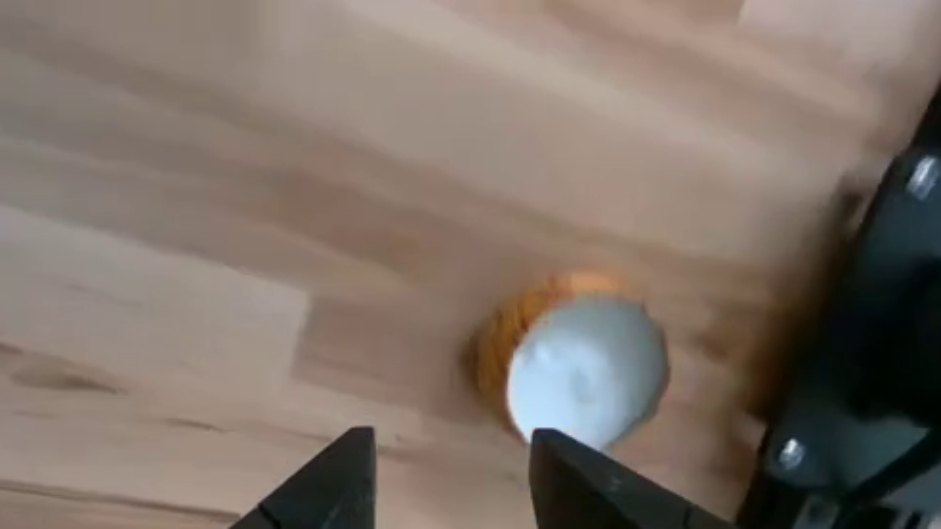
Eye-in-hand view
From the lens, the orange candle bowl at pixel [575, 363] is about 20.8 cm away.
In reality, the orange candle bowl at pixel [575, 363] is 6.1 cm wide.
